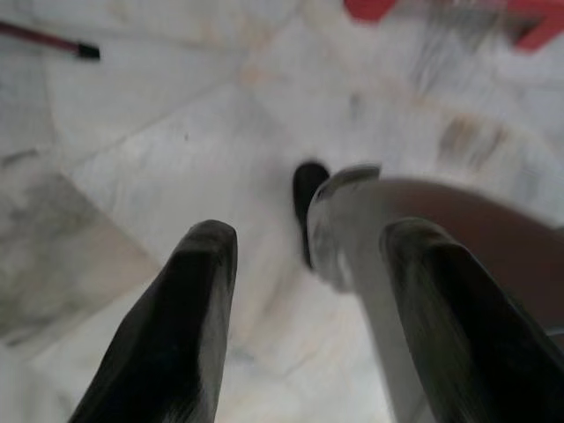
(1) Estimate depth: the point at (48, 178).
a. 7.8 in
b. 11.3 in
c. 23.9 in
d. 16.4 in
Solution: c.
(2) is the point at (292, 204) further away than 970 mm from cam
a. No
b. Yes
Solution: a.
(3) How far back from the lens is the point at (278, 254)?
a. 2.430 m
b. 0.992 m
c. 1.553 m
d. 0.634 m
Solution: d.
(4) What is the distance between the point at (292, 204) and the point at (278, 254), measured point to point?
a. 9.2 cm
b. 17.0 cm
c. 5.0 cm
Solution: a.
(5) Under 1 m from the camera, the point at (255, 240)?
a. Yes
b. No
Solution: a.
